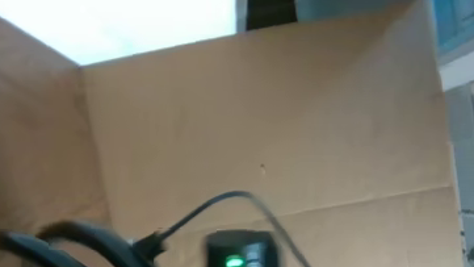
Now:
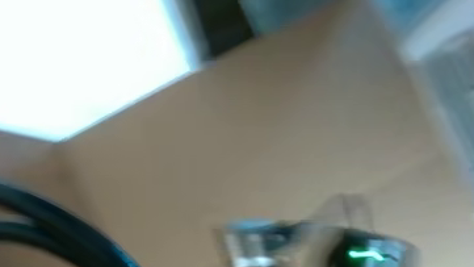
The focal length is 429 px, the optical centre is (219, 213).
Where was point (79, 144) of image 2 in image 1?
[101, 72]
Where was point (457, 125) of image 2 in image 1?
[458, 165]
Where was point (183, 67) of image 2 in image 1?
[226, 28]
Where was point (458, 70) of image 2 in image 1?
out of view
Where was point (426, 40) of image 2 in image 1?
[456, 74]
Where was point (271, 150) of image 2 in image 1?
[287, 136]
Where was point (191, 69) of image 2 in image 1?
[233, 32]
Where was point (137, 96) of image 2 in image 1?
[172, 43]
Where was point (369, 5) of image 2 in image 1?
[424, 23]
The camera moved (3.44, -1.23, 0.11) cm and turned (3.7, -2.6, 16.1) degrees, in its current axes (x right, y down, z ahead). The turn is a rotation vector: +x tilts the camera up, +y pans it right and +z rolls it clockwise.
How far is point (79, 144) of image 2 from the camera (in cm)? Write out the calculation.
In image 1: (101, 72)
Lens distortion: small
With the camera's turn undone = (101, 72) rotated by (-3.7, 2.6, -16.1) degrees = (94, 138)
Disparity in x = 94 - 79 = 15 px
Pixels from centre = 94 - 219 = -125 px
Depth = (focal length * move right - pixels from centre * move ahead) / disparity = (429 * 3.44 - (-125) * 0.11) / 15 = (1475.76 - (-13.75)) / 15 = 1489.51 / 15 = 99.3 cm
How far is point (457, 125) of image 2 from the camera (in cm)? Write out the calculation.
In image 1: (458, 165)
Lens distortion: small
With the camera's turn undone = (458, 165) rotated by (-3.7, 2.6, -16.1) degrees = (462, 124)
Disparity in x = 462 - 457 = 5 px, too small to triangulate
Depth ≈ 325.0 cm
